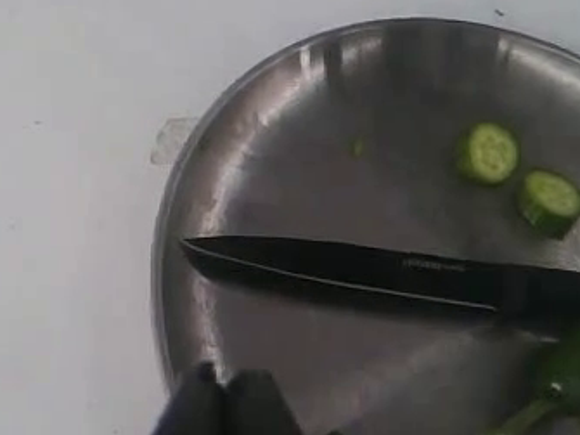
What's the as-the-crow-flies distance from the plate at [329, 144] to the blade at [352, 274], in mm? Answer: About 60 mm, straight-line.
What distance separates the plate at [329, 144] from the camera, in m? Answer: Somewhere near 0.334 m.
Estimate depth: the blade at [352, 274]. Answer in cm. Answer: It's about 29.8 cm away.
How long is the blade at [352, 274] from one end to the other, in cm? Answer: Estimated 11.0 cm.
